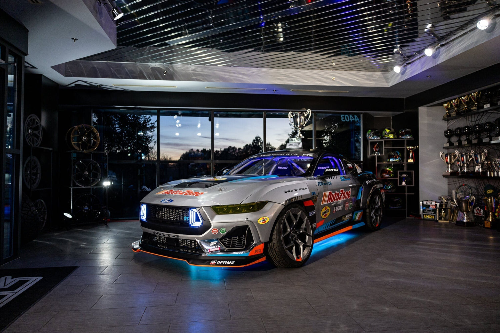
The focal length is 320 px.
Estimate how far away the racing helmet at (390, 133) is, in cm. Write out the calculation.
Endpoints: (381, 134), (396, 134)
True size ≈ 36.6 cm
Apparent size = 396 - 381 = 15 px
Depth = focal length × true size / apparent size = 320 × 36.6 / 15 = 780.8 cm
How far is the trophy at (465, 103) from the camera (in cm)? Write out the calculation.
Endpoints: (464, 95), (466, 112)
True size ≈ 37.1 cm
Apparent size = √((466 - 464)² + (112 - 95)²) = 17 px
Depth = focal length × true size / apparent size = 320 × 37.1 / 17 = 698.4 cm
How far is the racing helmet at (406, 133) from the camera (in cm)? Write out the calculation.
Endpoints: (398, 133), (412, 133)
True size ≈ 33.9 cm
Apparent size = 412 - 398 = 14 px
Depth = focal length × true size / apparent size = 320 × 33.9 / 14 = 774.9 cm
